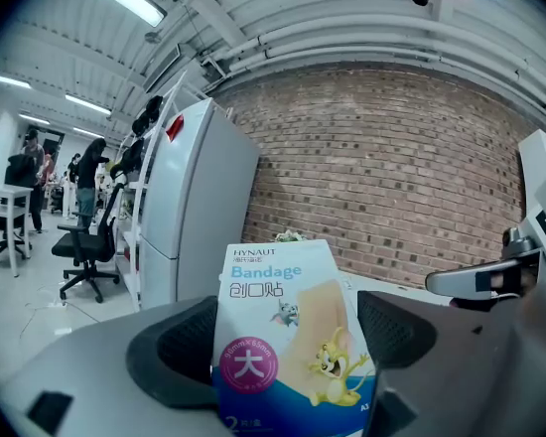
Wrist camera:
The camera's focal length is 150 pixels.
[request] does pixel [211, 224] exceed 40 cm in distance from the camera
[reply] Yes.
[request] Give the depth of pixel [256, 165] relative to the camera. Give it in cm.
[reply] 112.2
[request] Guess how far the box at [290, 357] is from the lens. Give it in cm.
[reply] 5.8
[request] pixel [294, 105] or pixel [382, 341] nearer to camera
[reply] pixel [382, 341]
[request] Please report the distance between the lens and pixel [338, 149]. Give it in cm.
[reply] 91.5
